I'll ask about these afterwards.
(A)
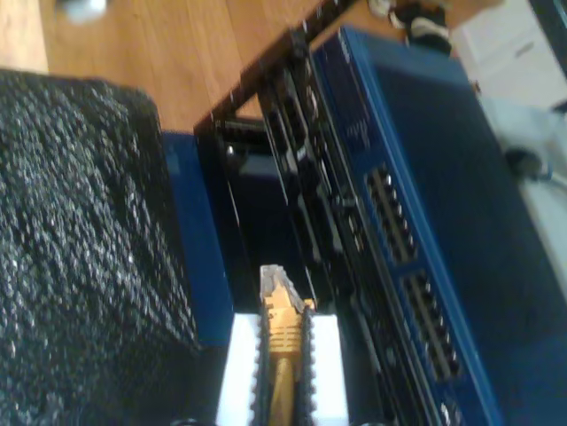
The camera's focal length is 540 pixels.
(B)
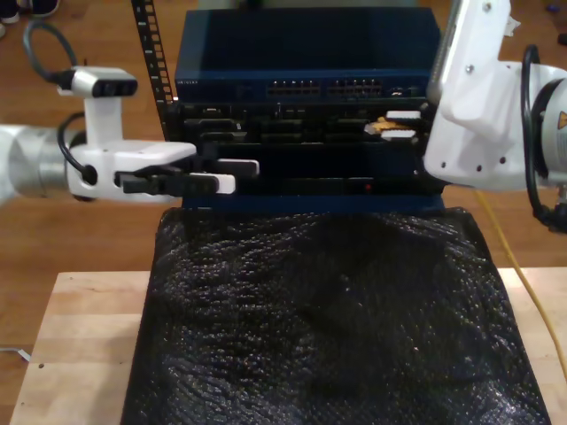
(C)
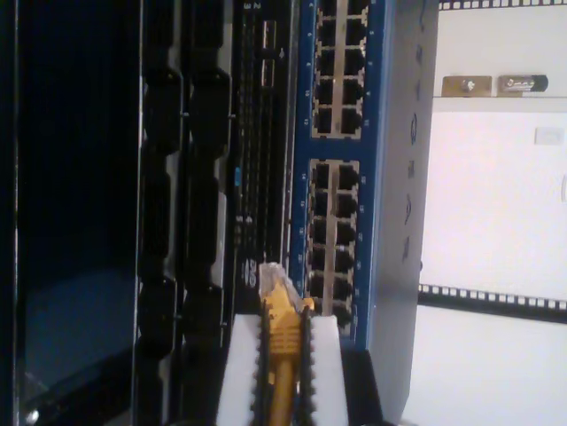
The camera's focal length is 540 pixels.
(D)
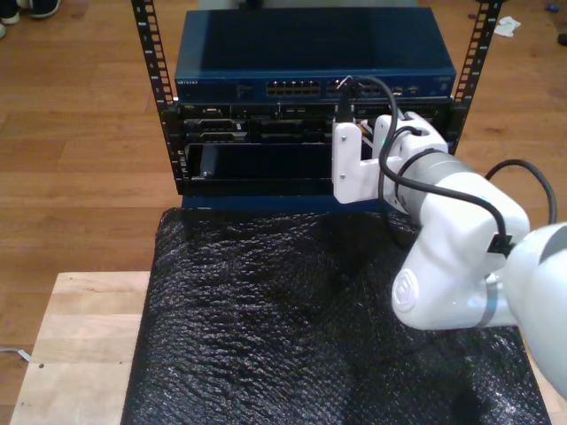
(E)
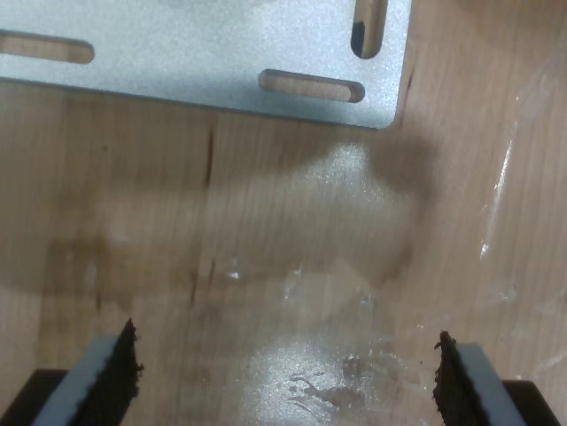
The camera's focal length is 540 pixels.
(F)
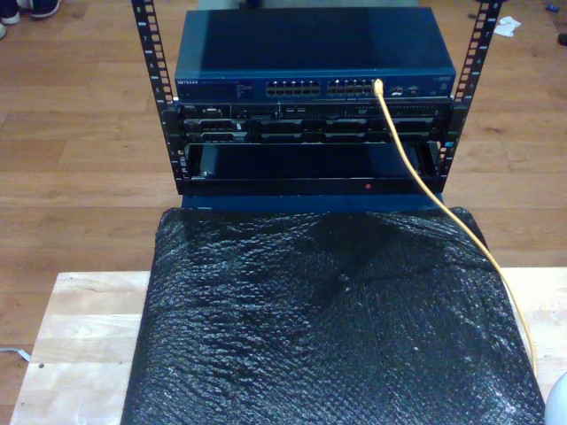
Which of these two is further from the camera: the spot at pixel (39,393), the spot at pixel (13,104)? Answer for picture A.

the spot at pixel (13,104)

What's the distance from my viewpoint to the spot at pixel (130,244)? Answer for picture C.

12 in

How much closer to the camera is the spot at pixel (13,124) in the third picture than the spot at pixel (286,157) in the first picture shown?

8 in

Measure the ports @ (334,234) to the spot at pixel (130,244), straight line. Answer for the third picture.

5 in

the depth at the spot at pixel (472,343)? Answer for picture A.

17 in

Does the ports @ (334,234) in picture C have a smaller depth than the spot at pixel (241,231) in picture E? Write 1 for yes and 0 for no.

0

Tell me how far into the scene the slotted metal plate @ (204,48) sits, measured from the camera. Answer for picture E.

6 in

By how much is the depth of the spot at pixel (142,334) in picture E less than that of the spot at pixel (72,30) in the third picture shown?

6 in

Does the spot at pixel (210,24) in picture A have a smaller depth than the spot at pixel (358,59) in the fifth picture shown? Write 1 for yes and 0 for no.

0

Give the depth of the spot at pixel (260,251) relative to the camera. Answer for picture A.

25 in

